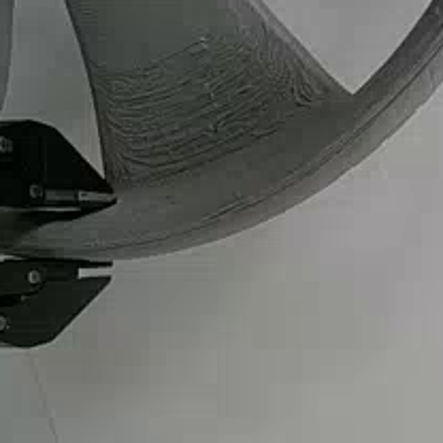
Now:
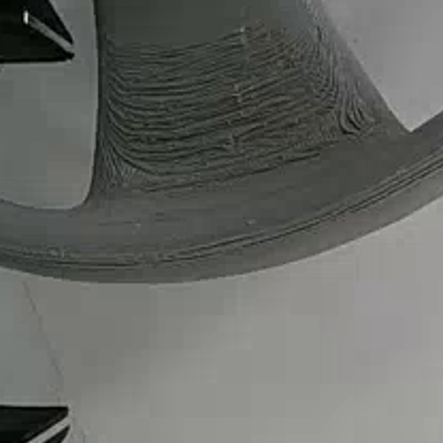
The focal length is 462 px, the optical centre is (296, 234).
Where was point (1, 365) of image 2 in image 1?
out of view
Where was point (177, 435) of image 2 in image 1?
[146, 440]
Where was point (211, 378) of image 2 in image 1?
[176, 380]
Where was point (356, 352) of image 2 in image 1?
[306, 347]
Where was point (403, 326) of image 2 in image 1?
[347, 320]
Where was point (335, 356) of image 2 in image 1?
[287, 352]
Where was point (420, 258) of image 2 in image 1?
[358, 254]
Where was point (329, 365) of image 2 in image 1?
[282, 361]
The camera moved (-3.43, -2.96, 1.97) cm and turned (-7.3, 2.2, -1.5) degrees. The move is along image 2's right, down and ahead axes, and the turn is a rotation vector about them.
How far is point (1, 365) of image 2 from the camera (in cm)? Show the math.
In image 1: out of view, so can't triangulate
Depth ≈ 28.0 cm
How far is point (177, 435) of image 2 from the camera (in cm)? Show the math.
In image 1: (146, 440)
Lens distortion: small
Without the rotation = (146, 440) rotated by (7.3, -2.2, 1.5) degrees = (129, 371)
Disparity in y = 371 − 435 = -64 px
Pixels from centre = 371 − 234 = 137 px
Depth = (focal length × move down − pixels from centre × move ahead) / disparity = (462 × (-2.96) − 137 × 1.97) / (-64) = (-1367.52 − 269.89) / (-64) = -1637.41 / (-64) = 25.6 cm
